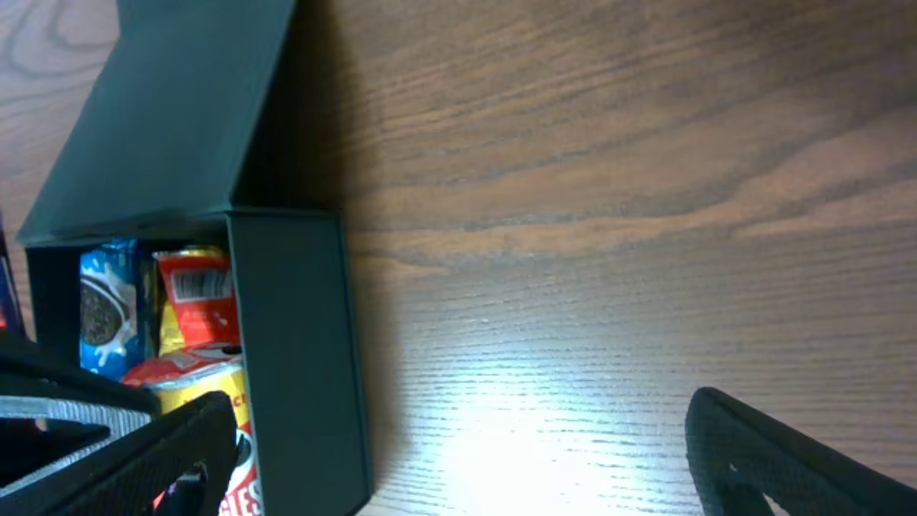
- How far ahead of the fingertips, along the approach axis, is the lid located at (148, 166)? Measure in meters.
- 0.184 m
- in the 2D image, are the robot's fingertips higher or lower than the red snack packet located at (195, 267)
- lower
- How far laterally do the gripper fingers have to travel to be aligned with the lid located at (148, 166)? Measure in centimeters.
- 17.4 cm to the left
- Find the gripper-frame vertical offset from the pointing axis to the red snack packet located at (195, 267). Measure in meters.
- 0.051 m down
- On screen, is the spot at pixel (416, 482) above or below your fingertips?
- below
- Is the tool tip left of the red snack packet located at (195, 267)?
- no
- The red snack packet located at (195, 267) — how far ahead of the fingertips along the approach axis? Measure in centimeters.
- 17.8 cm
